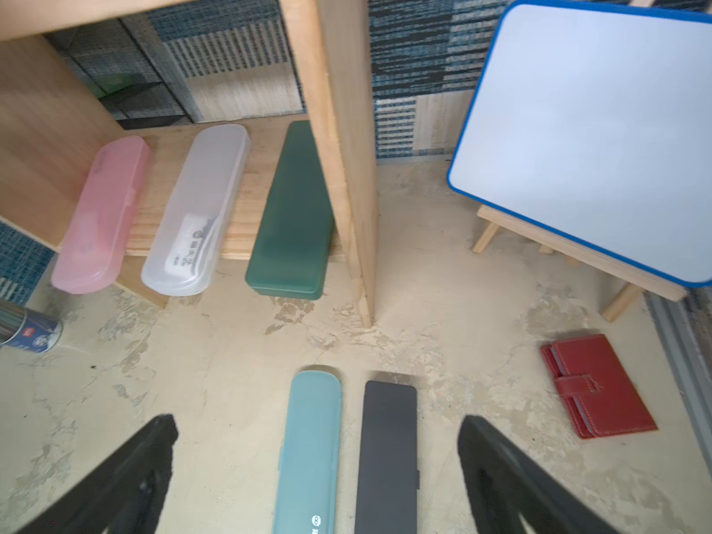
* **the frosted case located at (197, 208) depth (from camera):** 340 mm.
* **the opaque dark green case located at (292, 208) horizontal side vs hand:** Left.
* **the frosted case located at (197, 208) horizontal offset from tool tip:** 137 mm left.
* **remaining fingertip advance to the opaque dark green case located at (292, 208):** 234 mm.
